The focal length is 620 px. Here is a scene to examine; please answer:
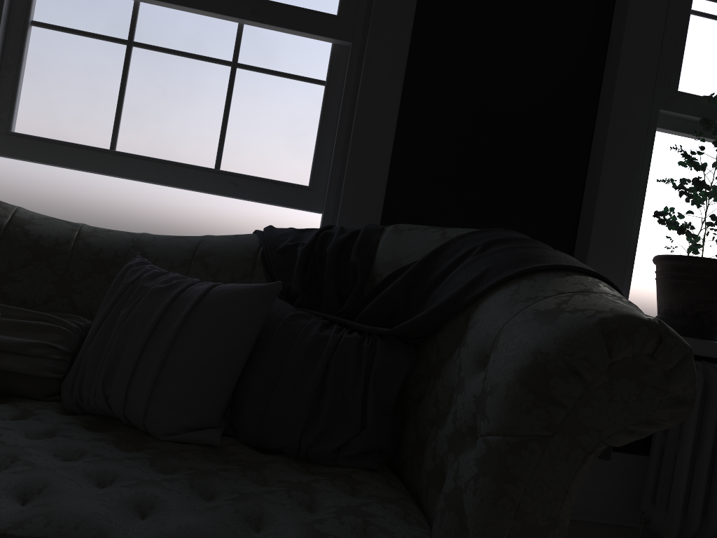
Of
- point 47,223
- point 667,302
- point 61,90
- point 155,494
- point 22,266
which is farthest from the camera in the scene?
point 667,302

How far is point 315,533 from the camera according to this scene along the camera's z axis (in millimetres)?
1148

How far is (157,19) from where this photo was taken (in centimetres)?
257

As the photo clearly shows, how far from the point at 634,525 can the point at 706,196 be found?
1527 mm

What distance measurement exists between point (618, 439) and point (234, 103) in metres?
2.08

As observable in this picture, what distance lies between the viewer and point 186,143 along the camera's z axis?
2600 millimetres

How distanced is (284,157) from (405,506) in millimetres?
1690

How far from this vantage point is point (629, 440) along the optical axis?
112 centimetres

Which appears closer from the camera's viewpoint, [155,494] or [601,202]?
[155,494]

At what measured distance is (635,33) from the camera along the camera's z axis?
8.96 feet

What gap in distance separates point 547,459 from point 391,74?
1.92 meters

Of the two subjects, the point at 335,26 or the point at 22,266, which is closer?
the point at 22,266

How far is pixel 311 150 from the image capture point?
8.75 ft

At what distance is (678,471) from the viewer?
255 centimetres

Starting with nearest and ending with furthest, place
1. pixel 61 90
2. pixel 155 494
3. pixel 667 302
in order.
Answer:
pixel 155 494, pixel 61 90, pixel 667 302

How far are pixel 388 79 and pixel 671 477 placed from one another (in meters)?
2.05

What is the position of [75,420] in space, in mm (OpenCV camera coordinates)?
(-716, 353, 1573)

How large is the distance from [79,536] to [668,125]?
2855 millimetres

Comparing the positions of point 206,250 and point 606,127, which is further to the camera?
point 606,127

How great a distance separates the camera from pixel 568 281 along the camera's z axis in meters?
1.39

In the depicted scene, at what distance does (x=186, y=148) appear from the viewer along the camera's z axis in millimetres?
2601

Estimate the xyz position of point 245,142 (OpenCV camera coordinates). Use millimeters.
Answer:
(-479, -588, 2631)

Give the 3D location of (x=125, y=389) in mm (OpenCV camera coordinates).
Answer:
(-584, 270, 1556)
